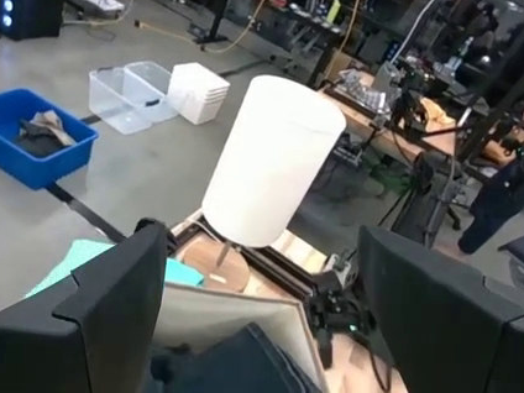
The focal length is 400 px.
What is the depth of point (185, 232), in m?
0.868
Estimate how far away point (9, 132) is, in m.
2.101
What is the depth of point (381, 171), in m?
3.046
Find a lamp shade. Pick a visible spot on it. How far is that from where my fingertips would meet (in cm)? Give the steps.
Where the fingertips would meet: at (264, 243), depth ≈ 11.0 cm
Lamp shade: at (288, 127), depth ≈ 56.4 cm
Forward = object depth − fingertip depth = 56.4 − 11.0 = 45.4 cm
Right of the fingertips ≈ 7.6 cm
Down from the fingertips ≈ -8.4 cm
Distance = √(forward² + right² + down²) = √(45.4² + 7.6² + (-8.4)²) = 46.8 cm
